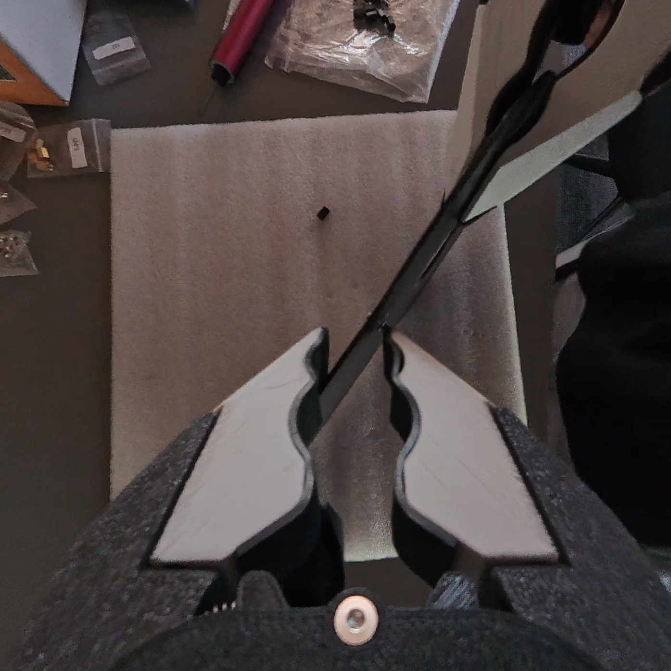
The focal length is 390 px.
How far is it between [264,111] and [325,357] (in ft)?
0.830

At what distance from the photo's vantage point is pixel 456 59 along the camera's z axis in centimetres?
30.8

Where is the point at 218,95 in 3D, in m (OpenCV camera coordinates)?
(-0.085, -0.176, 0.315)

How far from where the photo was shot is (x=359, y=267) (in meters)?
0.280

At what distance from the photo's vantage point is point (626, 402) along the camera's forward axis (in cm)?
21.7

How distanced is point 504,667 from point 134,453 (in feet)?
0.896

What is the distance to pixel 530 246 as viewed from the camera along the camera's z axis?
278mm

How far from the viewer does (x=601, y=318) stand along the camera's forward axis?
0.826ft

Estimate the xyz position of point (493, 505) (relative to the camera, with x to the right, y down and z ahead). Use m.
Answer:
(0.029, 0.032, 0.067)

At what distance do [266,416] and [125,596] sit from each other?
0.141 feet

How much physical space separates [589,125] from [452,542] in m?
0.140

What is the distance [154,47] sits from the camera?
32.5 centimetres

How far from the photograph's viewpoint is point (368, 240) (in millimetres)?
283

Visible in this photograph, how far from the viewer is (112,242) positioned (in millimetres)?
295

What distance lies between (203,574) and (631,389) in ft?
0.829

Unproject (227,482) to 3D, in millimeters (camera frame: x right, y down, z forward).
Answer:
(-21, 29, 75)

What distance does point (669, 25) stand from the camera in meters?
0.115
